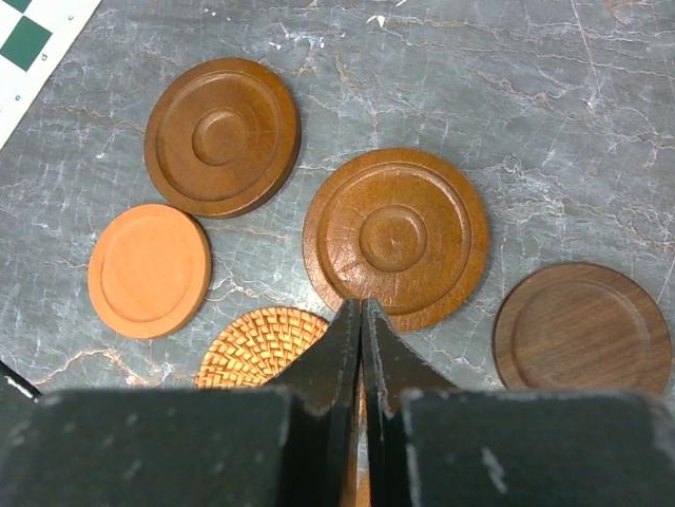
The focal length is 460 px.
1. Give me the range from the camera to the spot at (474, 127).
0.273 m.
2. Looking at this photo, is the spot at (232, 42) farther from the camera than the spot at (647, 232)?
Yes.
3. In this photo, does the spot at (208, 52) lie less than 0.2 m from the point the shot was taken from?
No.
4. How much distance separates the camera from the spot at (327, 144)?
0.296 m.
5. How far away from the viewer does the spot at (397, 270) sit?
0.265 m.
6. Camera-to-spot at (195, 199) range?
0.305 m.
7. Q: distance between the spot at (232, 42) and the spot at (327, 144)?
0.108 m.
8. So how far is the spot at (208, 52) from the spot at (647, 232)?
0.308 m.
